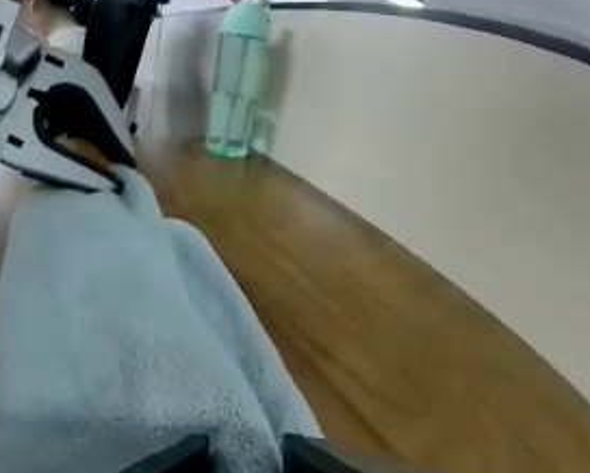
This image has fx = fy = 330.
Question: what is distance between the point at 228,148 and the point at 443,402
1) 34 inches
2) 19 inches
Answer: 2)

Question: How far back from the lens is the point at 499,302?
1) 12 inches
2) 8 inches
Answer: 1)

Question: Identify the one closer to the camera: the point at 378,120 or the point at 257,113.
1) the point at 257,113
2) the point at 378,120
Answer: 2)

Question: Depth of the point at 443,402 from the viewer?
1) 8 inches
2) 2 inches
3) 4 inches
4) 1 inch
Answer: 1)

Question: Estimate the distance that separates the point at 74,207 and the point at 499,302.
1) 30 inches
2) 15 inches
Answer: 2)

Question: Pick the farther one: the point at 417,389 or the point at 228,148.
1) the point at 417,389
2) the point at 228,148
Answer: 2)

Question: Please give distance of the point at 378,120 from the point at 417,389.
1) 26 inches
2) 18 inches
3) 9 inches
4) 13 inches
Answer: 4)

